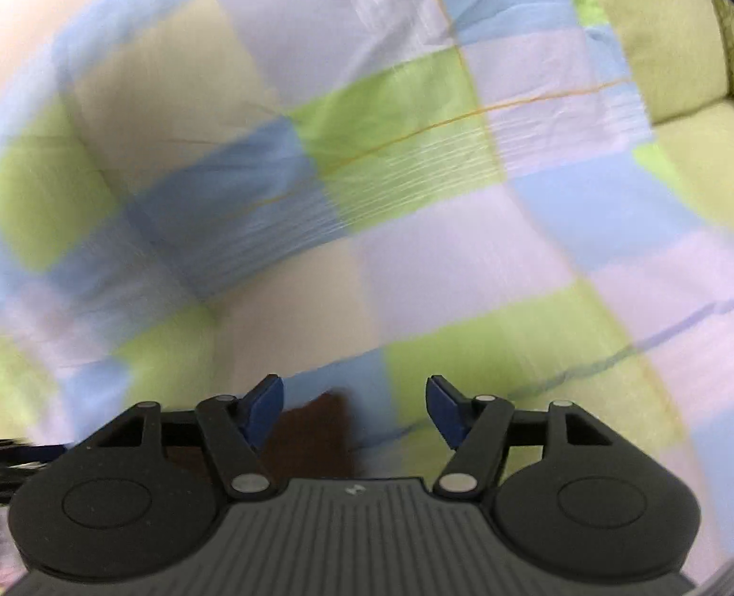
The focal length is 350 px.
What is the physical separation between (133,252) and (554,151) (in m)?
0.456

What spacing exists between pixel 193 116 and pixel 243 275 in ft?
0.577

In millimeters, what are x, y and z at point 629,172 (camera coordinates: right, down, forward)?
(248, -117, 248)

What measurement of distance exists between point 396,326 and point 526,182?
0.618ft

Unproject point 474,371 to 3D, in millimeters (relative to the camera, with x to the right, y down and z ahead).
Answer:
(63, 43, 195)

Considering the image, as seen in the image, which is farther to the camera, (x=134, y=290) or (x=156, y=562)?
(x=134, y=290)

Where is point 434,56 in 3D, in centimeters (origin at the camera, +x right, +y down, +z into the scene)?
(7.0, -24.4, 29.2)

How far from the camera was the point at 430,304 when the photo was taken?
24.4cm

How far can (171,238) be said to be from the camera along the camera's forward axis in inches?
12.85

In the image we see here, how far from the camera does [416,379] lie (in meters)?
0.207

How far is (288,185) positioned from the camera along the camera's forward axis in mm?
336

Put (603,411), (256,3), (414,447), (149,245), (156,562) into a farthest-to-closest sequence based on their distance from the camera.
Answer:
(149,245), (256,3), (414,447), (603,411), (156,562)

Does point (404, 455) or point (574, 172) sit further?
point (574, 172)

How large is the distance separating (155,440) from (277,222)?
0.310 meters

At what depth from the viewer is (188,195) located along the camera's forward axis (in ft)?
1.027

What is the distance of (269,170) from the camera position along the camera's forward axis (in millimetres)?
324

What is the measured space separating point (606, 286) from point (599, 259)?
0.026 metres

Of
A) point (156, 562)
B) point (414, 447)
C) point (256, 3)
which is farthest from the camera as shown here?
point (256, 3)

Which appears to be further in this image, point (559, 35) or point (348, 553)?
point (559, 35)

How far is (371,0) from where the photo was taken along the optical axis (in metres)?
0.249

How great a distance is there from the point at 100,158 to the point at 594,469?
0.419 metres

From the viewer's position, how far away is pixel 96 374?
343 mm

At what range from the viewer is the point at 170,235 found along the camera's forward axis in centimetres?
32.5
